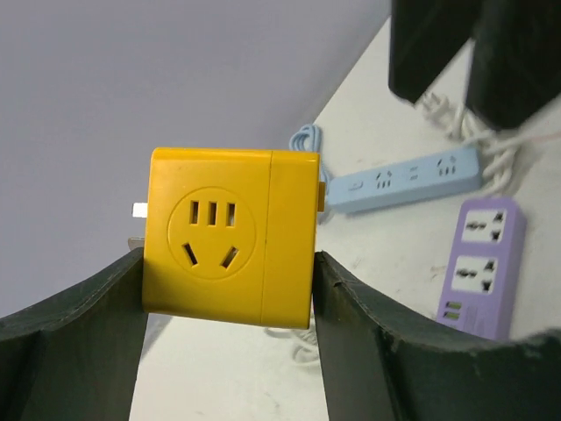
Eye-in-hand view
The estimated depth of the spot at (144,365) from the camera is 64.8 cm.
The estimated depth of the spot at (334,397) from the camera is 10.7 cm.
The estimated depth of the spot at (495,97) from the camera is 9.7 cm.
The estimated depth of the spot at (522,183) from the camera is 40.6 cm.
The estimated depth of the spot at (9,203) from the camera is 49.7 cm.
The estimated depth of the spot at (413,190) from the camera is 44.9 cm.
